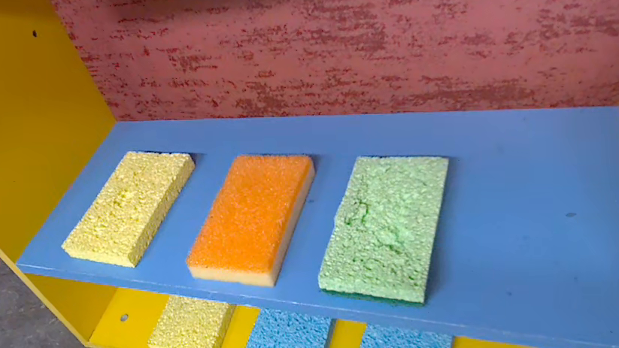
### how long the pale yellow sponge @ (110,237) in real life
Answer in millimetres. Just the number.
122

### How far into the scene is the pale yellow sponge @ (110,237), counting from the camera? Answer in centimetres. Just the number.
43.8

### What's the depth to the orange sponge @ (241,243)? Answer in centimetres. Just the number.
38.1

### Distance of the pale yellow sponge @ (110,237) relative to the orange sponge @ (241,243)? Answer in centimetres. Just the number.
12.8

